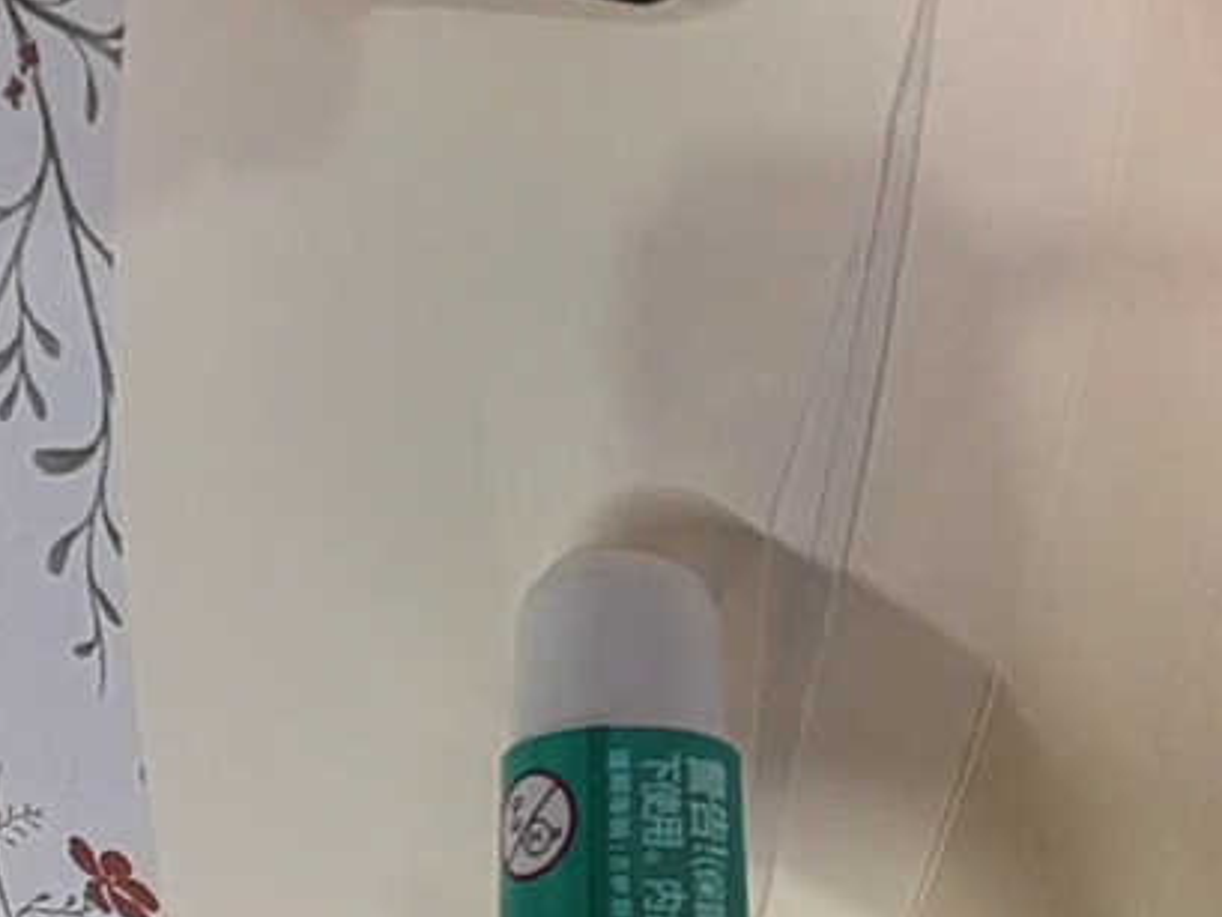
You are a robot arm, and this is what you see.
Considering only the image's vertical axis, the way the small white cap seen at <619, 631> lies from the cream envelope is down.
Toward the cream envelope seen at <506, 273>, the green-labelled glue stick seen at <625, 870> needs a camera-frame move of 12 millimetres to the left, 53 millimetres up and 24 millimetres forward.
